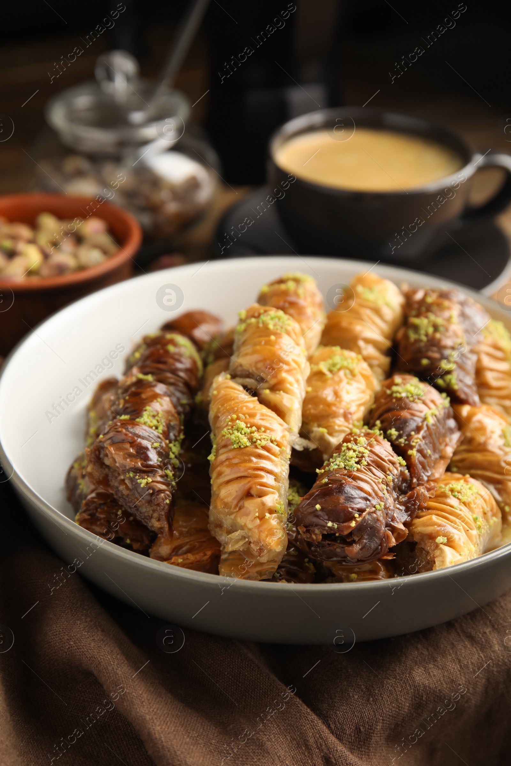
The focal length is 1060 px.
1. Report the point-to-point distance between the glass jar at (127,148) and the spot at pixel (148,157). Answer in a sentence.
A string stretched from the glass jar at (127,148) to the spot at pixel (148,157) would measure 0.012 meters.
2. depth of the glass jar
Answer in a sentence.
In this image, the depth of the glass jar is roughly 0.548 meters.
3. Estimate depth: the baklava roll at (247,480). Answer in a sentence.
Relative to the camera, the baklava roll at (247,480) sits at a depth of 0.361 meters.
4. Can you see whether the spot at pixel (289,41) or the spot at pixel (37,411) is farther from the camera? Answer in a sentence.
From the camera's viewpoint, the farther of the spot at pixel (289,41) and the spot at pixel (37,411) is the spot at pixel (289,41).
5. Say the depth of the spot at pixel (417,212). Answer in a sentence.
In camera coordinates, the spot at pixel (417,212) has a depth of 0.491 meters.
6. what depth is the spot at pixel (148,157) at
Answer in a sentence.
In this image, the depth of the spot at pixel (148,157) is roughly 0.553 meters.
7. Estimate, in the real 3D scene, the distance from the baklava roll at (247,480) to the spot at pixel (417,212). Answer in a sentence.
The 3D distance between the baklava roll at (247,480) and the spot at pixel (417,212) comes to 0.189 meters.
